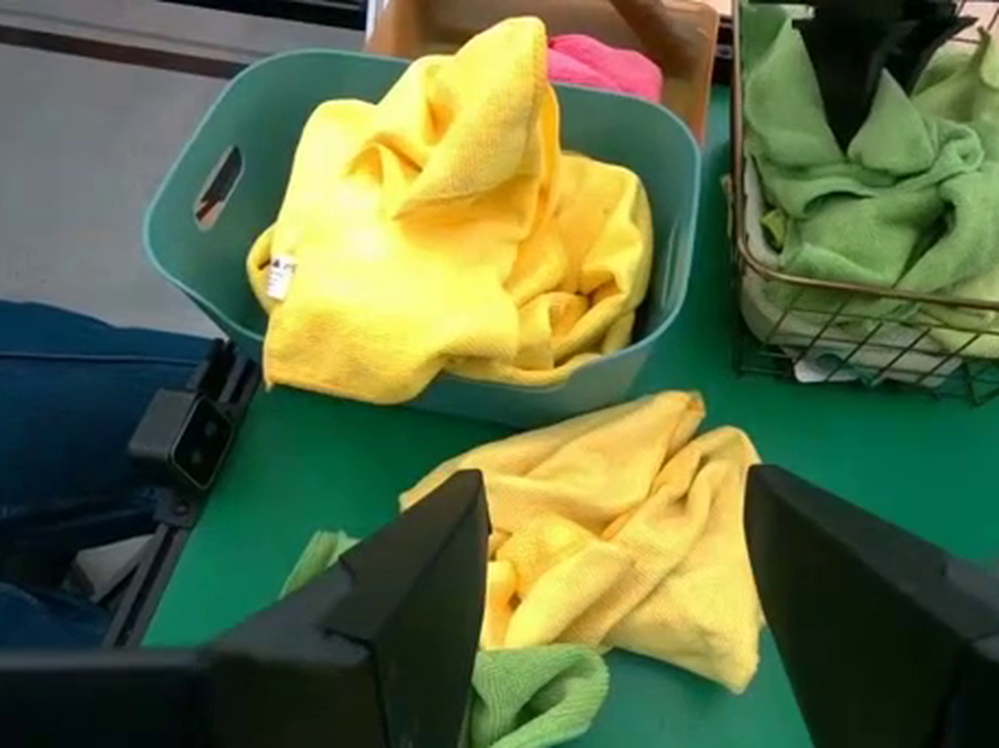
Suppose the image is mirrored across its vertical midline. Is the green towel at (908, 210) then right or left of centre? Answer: left
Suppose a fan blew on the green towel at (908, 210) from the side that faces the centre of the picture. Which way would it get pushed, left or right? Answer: right
